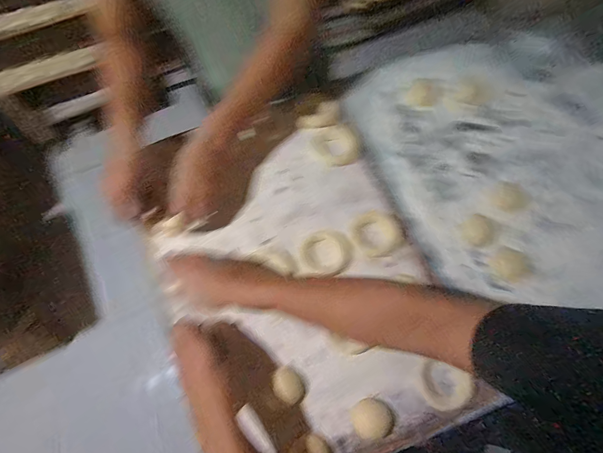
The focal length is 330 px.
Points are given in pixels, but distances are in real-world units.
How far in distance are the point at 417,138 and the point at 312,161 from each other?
8.47 inches

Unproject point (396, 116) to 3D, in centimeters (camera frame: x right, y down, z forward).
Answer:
(18.0, -21.1, 64.4)

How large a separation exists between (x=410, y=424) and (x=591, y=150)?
609mm

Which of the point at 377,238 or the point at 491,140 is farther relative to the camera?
the point at 491,140

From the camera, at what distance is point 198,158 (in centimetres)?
55.2

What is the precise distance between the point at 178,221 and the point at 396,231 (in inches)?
14.51

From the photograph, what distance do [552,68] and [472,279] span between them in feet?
1.705

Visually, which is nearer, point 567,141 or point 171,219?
point 171,219

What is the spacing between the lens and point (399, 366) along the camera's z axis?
499mm

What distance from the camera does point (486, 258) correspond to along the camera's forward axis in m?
0.562

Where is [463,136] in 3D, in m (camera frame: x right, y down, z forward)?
(0.311, -0.172, 0.648)

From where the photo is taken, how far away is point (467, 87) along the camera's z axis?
0.688 meters

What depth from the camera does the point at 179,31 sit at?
61.3cm

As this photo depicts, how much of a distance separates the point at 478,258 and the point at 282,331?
13.74 inches

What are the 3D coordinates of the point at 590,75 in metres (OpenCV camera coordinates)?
(0.626, -0.327, 0.743)

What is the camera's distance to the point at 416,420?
472mm

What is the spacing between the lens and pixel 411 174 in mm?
620

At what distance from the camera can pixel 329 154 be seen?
1.973ft

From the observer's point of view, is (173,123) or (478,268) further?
(173,123)

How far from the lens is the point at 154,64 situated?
0.647 m

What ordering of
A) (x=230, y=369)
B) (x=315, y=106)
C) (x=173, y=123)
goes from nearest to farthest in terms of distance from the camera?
(x=230, y=369)
(x=315, y=106)
(x=173, y=123)

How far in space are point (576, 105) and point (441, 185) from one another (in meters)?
0.354

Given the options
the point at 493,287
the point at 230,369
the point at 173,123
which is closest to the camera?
the point at 230,369
